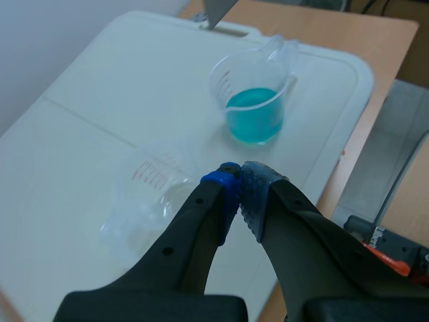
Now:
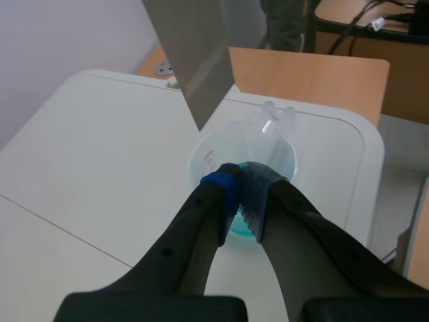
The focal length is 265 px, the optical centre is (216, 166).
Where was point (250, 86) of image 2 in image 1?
hidden
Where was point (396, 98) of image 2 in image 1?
[426, 65]
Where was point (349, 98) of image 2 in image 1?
[370, 57]
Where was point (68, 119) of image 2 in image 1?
[115, 51]
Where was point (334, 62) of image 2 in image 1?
[363, 21]
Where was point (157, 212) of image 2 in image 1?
[182, 123]
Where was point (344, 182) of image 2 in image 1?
[333, 109]
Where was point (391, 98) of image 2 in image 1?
[421, 66]
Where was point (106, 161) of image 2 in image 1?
[145, 84]
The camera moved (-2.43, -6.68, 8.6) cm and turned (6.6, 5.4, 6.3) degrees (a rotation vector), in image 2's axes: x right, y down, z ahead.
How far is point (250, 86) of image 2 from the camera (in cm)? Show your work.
Match in image 1: hidden, so can't triangulate
Estimated depth ≈ 68.6 cm
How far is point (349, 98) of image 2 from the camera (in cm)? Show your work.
Match in image 1: (370, 57)
Lens distortion: small
Corrected for the turn = (370, 57) rotated by (-6.6, -5.4, -6.3) degrees = (323, 82)
Disparity in x = 323 − 349 = -26 px
Pixels from centre = 323 − 216 = 107 px
Depth = (focal length × move right − pixels from centre × move ahead) ÷ disparity = (265 × (-2.43) − 107 × 8.6) ÷ (-26) = (-643.95 − 920.2) ÷ (-26) = -1564.15 ÷ (-26) = 60.2 cm
